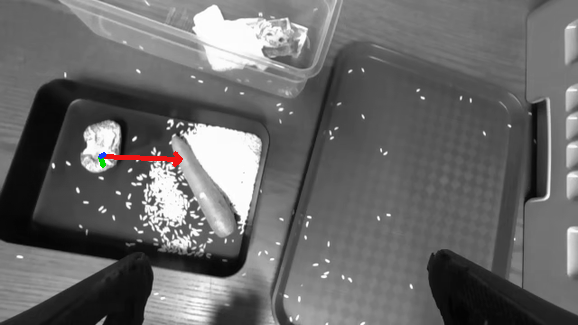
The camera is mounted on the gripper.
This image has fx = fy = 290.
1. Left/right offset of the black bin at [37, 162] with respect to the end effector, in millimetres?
left 297
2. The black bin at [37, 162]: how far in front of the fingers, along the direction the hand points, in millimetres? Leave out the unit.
234
